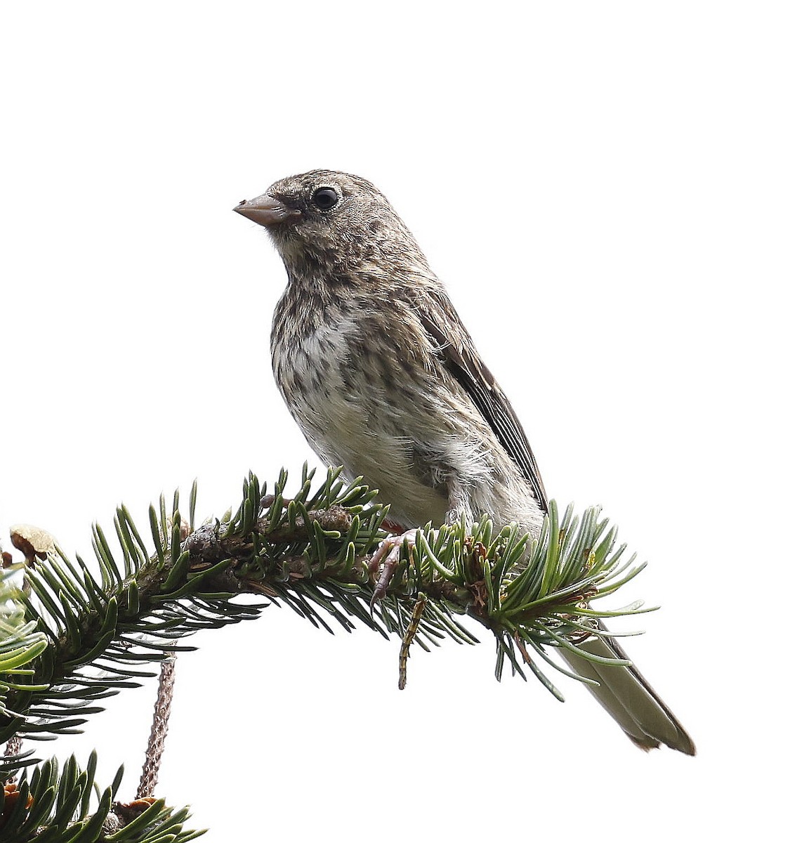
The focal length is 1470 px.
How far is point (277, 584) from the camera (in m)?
0.211
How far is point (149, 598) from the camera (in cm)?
20.4
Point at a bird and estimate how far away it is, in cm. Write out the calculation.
Position in the image: (410, 393)
Edges: (271, 186), (646, 747)
Size in the image = sqrt((646 - 271)^2 + (747 - 186)^2) = 675 px
Real size: about 13.4 cm
Distance from the camera = focal length * real size / size in the image = 1470 * 13.4 / 675 = 29.2 cm
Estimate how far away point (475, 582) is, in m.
0.208
